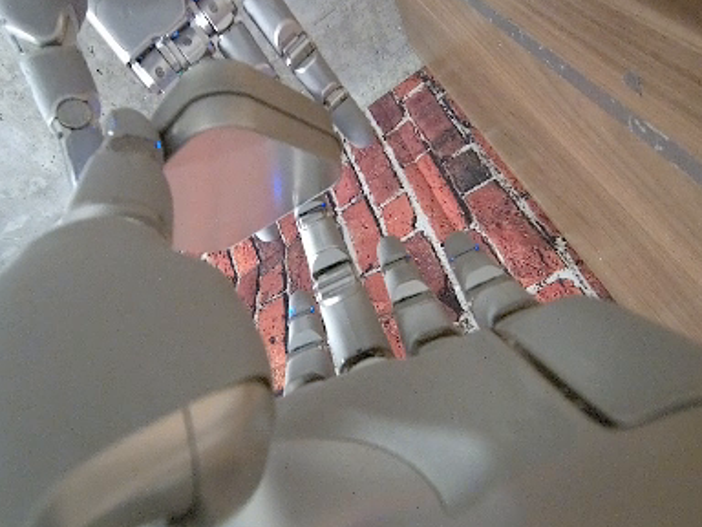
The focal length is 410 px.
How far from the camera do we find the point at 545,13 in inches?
13.35

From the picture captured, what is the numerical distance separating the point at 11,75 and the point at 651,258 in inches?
38.28

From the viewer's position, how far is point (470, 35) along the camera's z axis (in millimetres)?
519

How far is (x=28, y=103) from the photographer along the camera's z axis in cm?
71.8

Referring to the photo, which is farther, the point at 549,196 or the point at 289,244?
the point at 289,244

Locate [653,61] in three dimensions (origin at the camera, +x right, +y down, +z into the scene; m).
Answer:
(0.175, -0.109, 0.256)

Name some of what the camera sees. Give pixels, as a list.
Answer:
- small tin can [225, 154]

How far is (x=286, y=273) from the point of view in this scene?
766mm

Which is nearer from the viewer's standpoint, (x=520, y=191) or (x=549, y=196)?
(x=549, y=196)

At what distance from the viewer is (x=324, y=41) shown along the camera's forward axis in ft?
2.724

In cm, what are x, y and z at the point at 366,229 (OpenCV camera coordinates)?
(2.4, -5.6, 73.7)

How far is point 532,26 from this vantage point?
367 millimetres

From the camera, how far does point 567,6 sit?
30.7 cm

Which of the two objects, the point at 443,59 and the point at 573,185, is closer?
the point at 573,185

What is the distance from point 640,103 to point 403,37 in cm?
68.8

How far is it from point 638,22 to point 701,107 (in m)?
0.056

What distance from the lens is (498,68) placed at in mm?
486

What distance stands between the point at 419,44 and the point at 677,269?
62.5 centimetres
